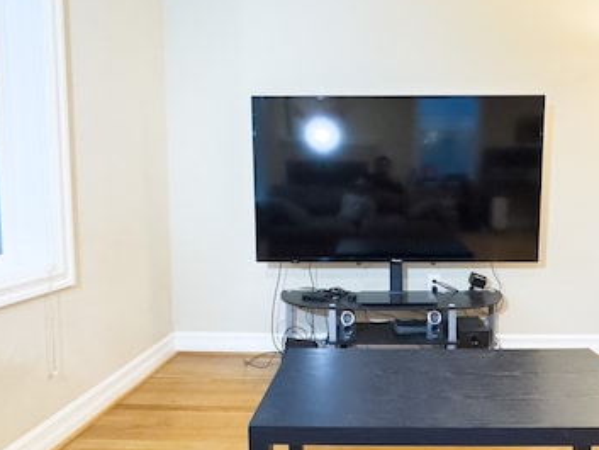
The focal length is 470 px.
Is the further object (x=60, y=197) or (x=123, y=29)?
(x=123, y=29)

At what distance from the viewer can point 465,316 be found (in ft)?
8.47

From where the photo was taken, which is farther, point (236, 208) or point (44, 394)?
point (236, 208)

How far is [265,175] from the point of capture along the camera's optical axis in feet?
8.48

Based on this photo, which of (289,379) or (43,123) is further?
(43,123)

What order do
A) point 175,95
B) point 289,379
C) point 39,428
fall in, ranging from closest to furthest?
point 289,379, point 39,428, point 175,95

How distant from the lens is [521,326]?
8.72ft

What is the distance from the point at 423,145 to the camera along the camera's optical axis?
96.2 inches

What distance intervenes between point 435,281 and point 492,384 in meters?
1.38

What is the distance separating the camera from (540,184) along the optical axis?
2.39 m

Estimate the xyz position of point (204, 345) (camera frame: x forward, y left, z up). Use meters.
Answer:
(2.99, 0.55, -0.74)

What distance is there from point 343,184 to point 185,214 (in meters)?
1.02

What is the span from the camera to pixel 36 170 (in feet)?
6.61

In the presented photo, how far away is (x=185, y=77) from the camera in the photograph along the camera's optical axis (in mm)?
2872

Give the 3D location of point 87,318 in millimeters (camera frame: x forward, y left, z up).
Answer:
(2221, 904, -410)

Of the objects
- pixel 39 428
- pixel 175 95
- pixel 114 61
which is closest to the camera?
pixel 39 428

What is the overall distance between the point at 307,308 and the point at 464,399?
1.33 metres

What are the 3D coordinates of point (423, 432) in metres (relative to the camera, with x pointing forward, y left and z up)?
(1.06, -0.29, -0.48)

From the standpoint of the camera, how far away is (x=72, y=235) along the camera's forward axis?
2.09 meters

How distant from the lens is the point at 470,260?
2.50 m

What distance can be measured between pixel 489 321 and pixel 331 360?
1.26 m

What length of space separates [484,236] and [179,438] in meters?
1.78

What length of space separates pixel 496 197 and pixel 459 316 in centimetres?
73
